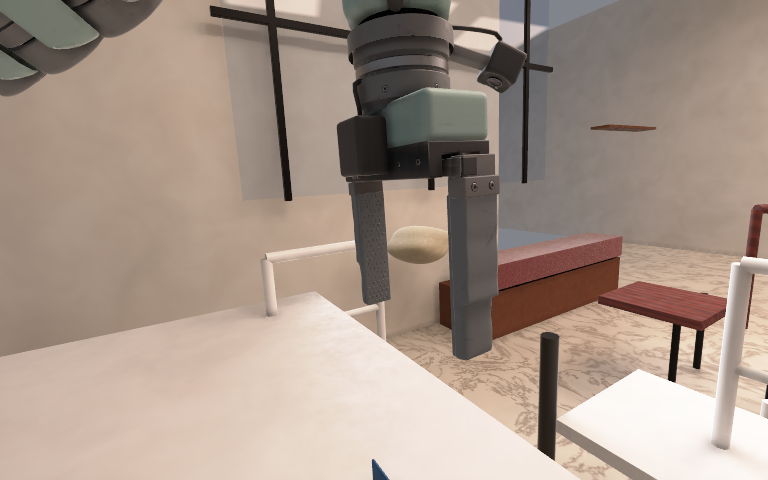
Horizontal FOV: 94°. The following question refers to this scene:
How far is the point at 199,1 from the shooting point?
71.19 inches

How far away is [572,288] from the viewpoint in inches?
117.72

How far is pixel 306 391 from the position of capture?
0.718 meters

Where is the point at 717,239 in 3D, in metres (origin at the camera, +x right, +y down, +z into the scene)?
(4.344, -0.007, 4.632)

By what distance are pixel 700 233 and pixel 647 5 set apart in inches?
127.44

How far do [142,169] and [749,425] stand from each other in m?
2.472

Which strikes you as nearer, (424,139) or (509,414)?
(424,139)

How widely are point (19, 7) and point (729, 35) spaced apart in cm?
642.7

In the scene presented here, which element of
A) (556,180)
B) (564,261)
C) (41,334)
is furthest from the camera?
(556,180)

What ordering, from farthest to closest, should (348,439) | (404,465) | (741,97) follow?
(741,97) > (348,439) > (404,465)

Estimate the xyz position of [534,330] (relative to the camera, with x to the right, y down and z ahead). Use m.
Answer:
(1.133, 0.681, 2.677)

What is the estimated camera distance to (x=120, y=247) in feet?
5.792

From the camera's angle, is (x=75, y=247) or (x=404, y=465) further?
(x=75, y=247)

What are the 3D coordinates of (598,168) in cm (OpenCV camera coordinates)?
(349.8, -116.6, 580.0)

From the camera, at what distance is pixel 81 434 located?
62.3 cm

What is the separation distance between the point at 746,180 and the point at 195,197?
5.959 m

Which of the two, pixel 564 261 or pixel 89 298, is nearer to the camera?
pixel 89 298

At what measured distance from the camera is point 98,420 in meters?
0.659

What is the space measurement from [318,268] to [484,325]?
7.089 feet

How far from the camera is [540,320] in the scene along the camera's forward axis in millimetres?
2816

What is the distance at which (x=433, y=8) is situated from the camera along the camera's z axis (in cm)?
21.1

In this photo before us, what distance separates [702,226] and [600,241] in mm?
2933

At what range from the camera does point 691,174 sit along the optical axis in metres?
4.777
